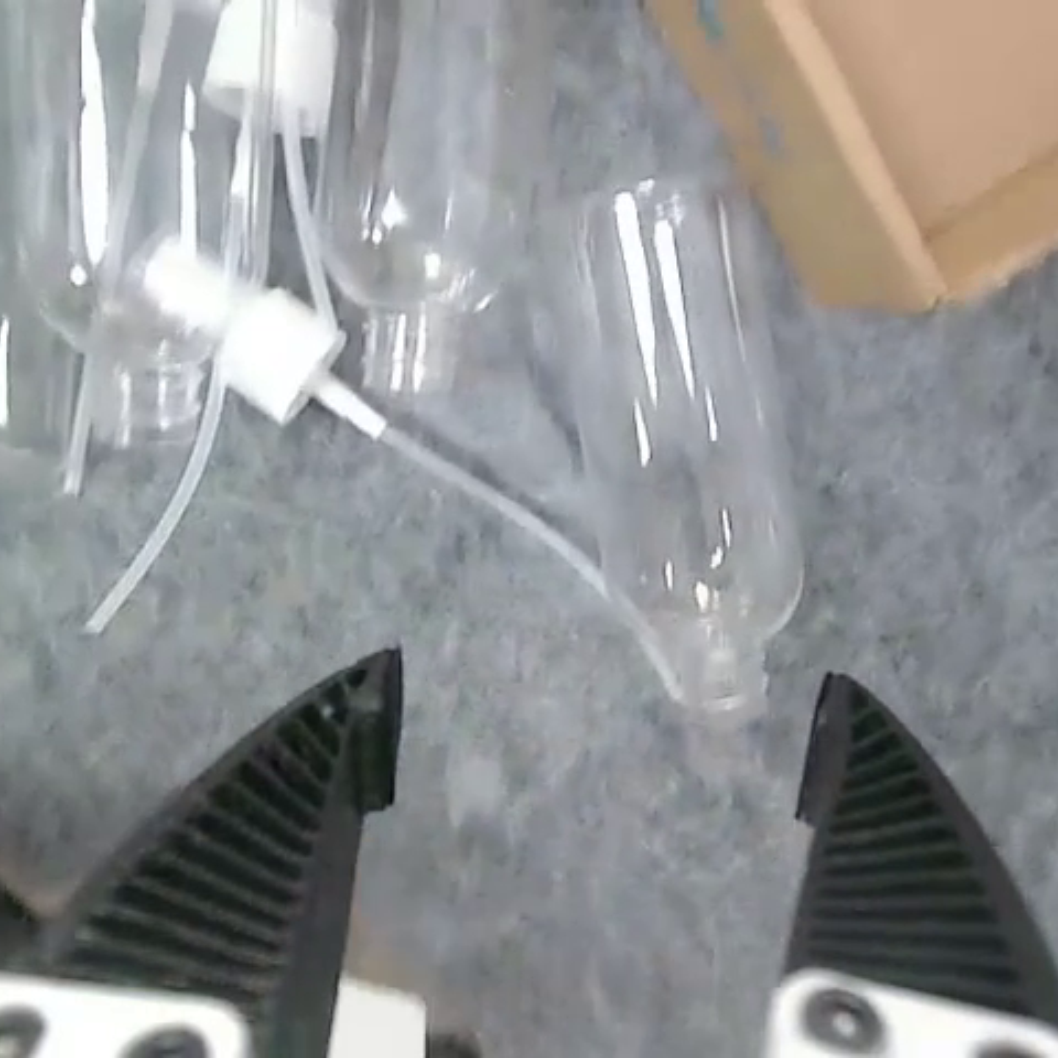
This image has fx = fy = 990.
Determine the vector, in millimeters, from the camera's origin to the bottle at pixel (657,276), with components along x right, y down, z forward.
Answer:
(32, -58, 226)
